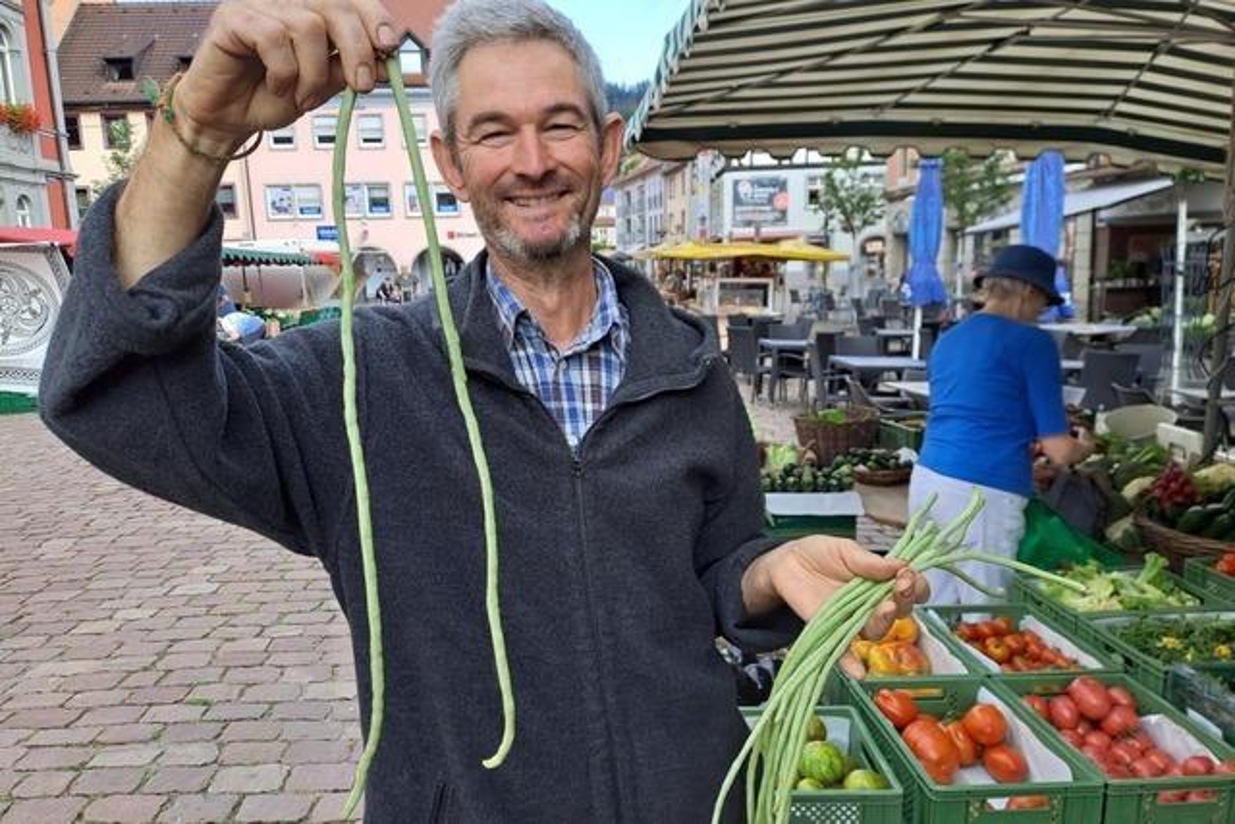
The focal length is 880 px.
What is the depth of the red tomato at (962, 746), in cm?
284.0
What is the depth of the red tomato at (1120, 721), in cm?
285.0
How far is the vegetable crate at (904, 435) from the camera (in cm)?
672.7
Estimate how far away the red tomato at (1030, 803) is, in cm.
242.8
